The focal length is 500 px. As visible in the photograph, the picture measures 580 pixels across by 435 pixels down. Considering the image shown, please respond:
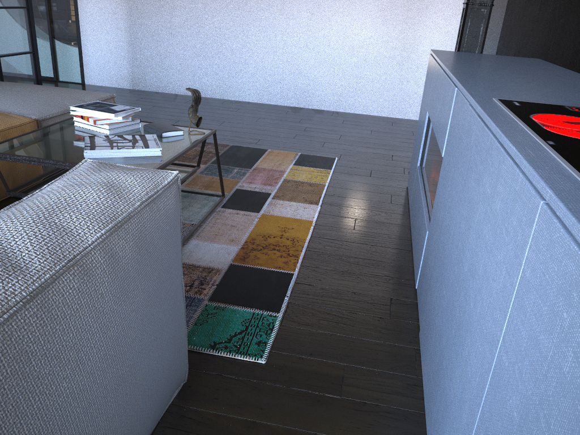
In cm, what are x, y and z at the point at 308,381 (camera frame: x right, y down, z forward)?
(6, 49, 152)

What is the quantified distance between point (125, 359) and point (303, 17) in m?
4.66

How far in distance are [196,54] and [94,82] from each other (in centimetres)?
129

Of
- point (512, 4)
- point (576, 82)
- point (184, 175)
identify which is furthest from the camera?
point (512, 4)

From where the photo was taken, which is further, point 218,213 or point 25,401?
point 218,213

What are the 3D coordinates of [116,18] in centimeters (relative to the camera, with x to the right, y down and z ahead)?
(-184, -216, 535)

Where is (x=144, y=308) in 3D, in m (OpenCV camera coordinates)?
(-0.30, 0.18, 1.05)

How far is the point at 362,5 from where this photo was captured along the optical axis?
15.9 ft

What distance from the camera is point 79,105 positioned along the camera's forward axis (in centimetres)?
247

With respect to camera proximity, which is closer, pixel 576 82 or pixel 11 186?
pixel 576 82

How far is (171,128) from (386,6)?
10.6 ft

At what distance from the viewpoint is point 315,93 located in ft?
17.3

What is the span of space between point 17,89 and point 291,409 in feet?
9.30

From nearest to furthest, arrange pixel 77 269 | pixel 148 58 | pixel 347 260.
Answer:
pixel 77 269 → pixel 347 260 → pixel 148 58

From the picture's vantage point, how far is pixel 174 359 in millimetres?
1287

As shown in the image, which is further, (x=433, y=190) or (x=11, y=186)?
(x=11, y=186)

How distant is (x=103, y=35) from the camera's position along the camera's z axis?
5448mm

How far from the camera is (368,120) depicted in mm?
4994

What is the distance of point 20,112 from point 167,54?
9.24ft

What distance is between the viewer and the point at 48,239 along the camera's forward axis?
87 centimetres

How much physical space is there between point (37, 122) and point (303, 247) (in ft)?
5.51

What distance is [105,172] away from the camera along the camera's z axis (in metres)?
1.17

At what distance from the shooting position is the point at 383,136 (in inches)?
175
